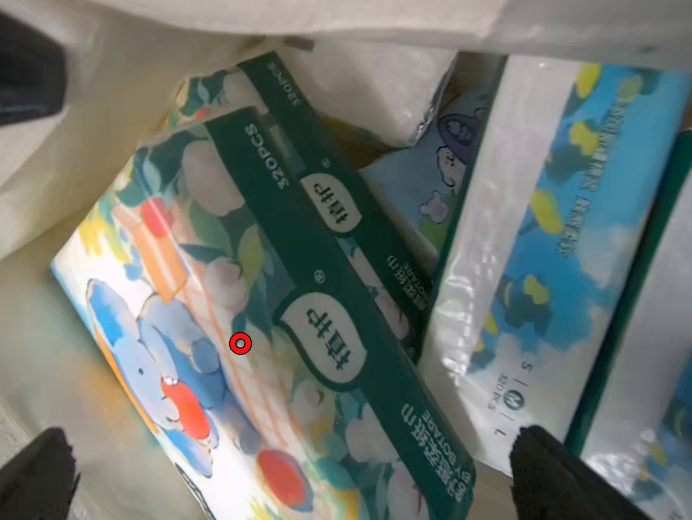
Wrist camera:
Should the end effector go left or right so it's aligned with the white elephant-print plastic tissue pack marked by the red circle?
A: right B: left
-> B
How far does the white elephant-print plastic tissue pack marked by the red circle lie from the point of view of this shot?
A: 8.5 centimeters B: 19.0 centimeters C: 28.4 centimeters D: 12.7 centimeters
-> D
